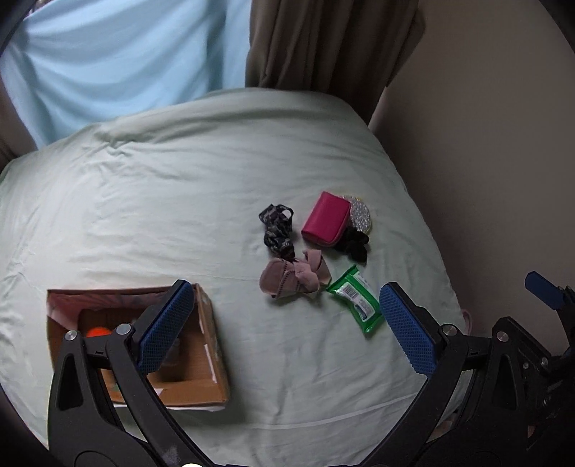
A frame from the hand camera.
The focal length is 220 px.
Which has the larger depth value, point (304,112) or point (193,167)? point (304,112)
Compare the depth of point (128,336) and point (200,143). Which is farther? point (200,143)
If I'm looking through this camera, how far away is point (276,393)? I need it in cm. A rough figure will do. 29
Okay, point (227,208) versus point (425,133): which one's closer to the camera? point (227,208)
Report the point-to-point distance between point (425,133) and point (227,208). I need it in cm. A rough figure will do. 66
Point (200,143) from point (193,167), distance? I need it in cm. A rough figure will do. 8
